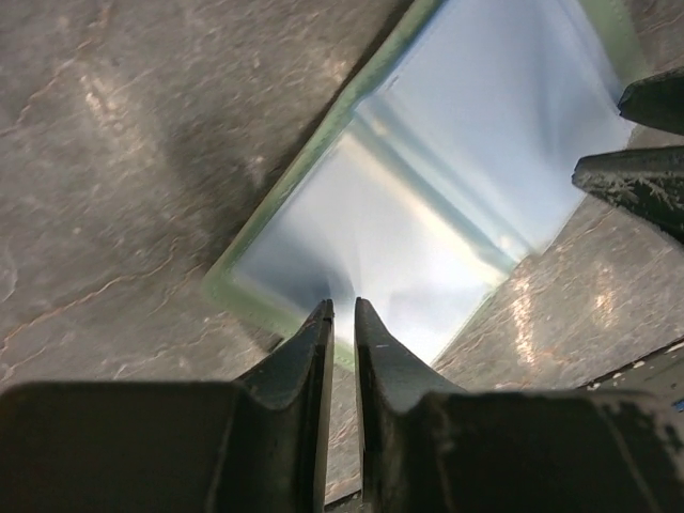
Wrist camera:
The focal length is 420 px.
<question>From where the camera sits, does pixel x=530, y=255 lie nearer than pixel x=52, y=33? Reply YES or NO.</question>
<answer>NO</answer>
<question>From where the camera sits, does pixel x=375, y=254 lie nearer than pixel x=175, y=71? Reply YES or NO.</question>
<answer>NO</answer>
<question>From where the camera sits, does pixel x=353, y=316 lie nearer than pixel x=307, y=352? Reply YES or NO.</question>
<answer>NO</answer>
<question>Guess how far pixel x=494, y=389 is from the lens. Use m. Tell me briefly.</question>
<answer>0.215 m from the camera.</answer>
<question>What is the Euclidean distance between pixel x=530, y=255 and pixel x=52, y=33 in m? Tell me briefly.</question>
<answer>Roughly 0.179 m in a straight line.</answer>
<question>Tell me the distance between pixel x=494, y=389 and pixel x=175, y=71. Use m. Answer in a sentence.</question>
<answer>I get 0.199 m.</answer>
